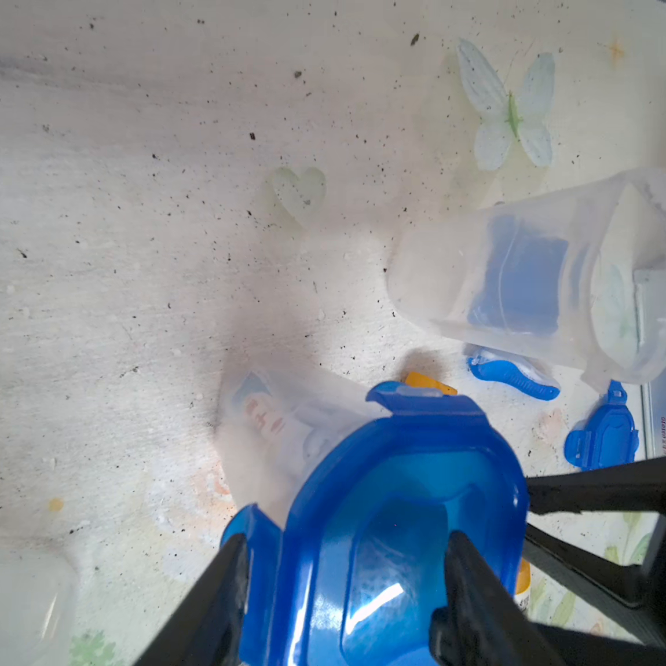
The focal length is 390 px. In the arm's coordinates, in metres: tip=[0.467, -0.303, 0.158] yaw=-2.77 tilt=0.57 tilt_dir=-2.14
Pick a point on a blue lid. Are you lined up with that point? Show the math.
Blue lid: at (347, 585)
Going straight down, the gripper lands at: (352, 557)
Error right in the picture ≈ -0.001 m
Error up in the picture ≈ -0.006 m
Picture right, in the arm's axes = (cos(yaw), sin(yaw)) = (cos(-2.77), sin(-2.77)) = (-0.932, -0.363)
Picture up, in the arm's axes = (-sin(yaw), cos(yaw)) = (0.363, -0.932)
Move = error right × picture right + error up × picture up = -0.001 × (-0.932, -0.363) + (-0.006) × (0.363, -0.932) = (-0.001, 0.006) m
Goal = tip + move = (0.467, -0.303) + (-0.001, 0.006) = (0.466, -0.297) m
Distance to move = √((-0.001)² + 0.006²) = 0.006 m
Lined up (within 0.02 m)? 0.006 < 0.02, so yes
